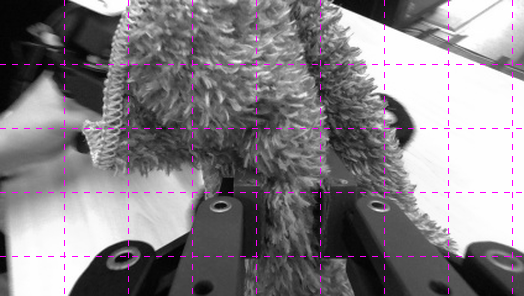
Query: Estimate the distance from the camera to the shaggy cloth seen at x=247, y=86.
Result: Around 0.078 m.
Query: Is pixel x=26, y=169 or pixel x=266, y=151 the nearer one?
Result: Pixel x=266, y=151.
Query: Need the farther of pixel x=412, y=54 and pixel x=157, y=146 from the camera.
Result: Pixel x=412, y=54.
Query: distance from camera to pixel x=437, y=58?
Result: Around 0.385 m.
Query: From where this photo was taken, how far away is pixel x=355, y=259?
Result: Around 0.071 m.
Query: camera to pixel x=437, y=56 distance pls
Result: Around 0.389 m.
